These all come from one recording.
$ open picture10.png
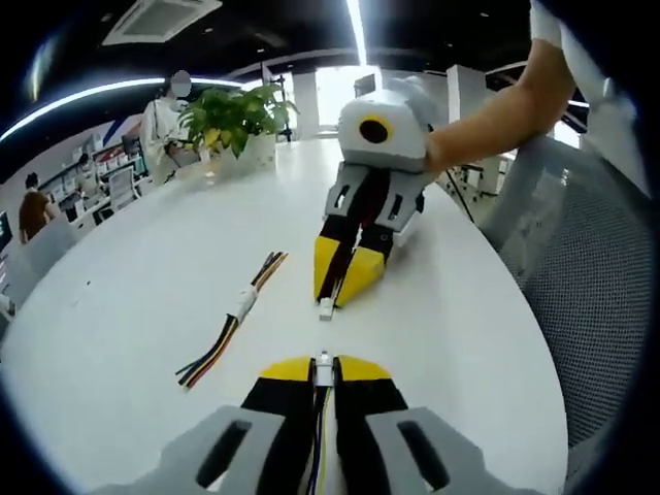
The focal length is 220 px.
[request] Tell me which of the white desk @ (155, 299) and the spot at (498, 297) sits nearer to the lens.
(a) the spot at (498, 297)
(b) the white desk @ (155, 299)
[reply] a
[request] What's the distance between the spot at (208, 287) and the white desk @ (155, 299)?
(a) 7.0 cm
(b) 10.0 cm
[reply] a
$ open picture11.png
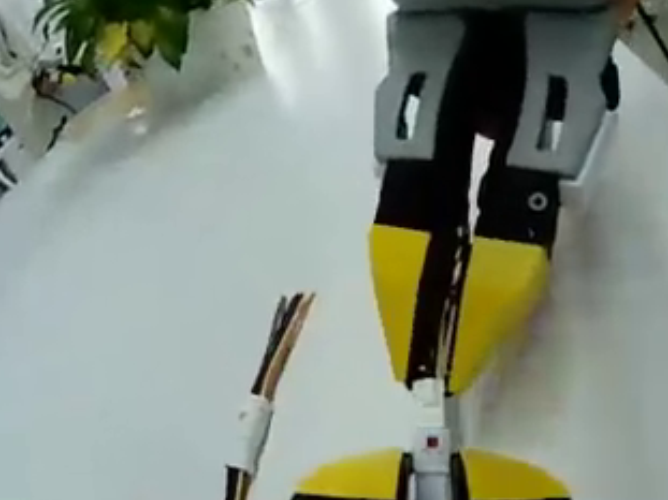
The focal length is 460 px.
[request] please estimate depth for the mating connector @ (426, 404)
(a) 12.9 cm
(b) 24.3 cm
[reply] a
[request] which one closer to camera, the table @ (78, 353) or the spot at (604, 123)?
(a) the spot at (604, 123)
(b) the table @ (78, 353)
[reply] a
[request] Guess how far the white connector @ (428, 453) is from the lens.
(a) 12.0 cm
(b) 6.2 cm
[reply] a
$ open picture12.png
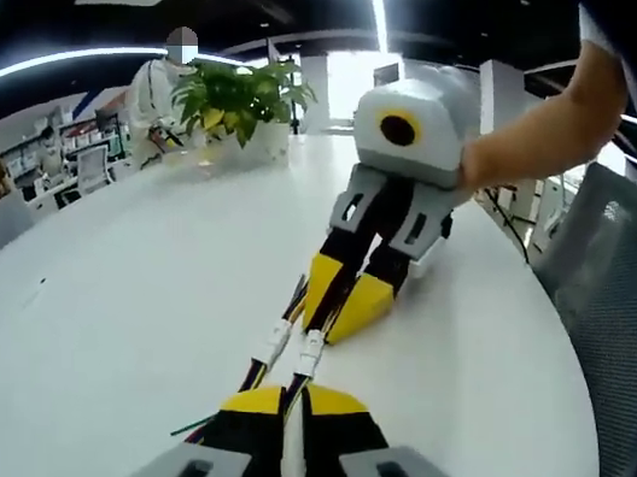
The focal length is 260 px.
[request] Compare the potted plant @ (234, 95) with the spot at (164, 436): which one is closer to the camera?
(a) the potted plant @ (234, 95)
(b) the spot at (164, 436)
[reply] b
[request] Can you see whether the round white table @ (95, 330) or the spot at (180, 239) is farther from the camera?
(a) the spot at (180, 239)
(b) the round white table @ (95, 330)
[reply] a
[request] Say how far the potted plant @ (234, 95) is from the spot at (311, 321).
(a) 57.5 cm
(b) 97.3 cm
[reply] a
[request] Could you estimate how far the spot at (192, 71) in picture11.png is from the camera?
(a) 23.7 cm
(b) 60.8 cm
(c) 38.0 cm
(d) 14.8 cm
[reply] b
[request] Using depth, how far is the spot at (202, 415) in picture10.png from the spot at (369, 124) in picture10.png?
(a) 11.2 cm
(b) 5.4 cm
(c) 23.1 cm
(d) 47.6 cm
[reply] c
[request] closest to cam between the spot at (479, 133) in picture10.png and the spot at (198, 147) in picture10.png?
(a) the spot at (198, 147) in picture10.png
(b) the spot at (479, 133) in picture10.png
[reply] b
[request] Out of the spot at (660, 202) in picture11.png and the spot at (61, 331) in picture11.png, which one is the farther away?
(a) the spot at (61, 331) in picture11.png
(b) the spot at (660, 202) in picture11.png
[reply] a
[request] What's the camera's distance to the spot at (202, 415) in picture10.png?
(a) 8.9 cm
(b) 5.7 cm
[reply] a
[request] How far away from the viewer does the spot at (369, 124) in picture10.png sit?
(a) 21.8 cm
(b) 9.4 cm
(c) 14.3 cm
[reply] c
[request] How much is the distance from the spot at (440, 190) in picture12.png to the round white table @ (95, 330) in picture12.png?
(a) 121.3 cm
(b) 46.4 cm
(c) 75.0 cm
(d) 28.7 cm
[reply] d
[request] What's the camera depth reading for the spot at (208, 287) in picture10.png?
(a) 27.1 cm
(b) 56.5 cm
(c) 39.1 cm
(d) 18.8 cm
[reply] d
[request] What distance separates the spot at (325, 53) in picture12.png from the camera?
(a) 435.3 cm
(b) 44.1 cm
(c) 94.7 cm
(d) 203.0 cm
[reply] a
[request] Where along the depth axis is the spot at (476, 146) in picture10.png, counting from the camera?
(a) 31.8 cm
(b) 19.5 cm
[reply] b
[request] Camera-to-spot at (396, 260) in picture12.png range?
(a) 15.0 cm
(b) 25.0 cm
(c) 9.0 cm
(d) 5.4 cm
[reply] a
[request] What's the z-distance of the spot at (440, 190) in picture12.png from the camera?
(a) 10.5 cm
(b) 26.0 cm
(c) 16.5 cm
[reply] c
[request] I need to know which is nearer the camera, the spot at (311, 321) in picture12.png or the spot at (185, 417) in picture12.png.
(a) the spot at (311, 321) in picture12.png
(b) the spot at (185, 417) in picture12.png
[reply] b
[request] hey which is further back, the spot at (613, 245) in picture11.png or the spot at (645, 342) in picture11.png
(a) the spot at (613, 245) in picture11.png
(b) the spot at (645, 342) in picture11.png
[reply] a
